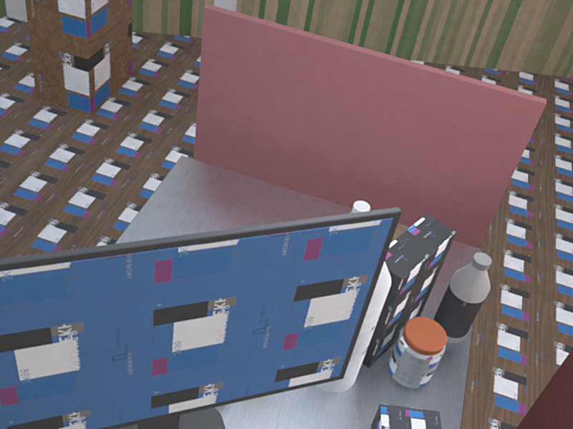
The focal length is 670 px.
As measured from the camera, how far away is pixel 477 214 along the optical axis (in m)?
1.49

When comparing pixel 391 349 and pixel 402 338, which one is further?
pixel 391 349

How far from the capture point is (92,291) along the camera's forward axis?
0.66 m

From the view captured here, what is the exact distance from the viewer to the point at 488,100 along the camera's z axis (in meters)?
1.32

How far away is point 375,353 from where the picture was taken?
1122mm

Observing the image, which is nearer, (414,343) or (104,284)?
(104,284)

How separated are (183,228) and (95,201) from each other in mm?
1273

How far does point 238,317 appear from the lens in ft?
2.50

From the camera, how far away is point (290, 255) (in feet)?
2.36

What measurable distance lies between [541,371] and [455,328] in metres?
1.20

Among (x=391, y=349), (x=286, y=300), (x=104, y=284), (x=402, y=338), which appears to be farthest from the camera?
(x=391, y=349)

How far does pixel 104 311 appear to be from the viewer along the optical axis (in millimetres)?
681

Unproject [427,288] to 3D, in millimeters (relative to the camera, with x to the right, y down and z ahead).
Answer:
(243, 127, 1158)

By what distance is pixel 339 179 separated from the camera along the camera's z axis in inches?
60.86

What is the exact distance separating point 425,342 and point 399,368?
0.237 feet

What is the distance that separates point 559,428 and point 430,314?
0.46 metres

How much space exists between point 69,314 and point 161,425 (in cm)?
28.4

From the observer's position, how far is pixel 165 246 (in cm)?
64.8

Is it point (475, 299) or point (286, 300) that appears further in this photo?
point (475, 299)

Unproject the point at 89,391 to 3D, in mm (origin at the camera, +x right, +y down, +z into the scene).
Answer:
(-223, 201, 763)

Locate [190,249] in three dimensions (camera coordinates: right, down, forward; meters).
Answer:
(-0.094, 0.034, 0.661)

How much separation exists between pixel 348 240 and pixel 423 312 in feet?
1.90

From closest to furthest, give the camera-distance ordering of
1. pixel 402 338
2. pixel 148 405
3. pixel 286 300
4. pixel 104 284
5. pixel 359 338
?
pixel 104 284, pixel 286 300, pixel 148 405, pixel 359 338, pixel 402 338
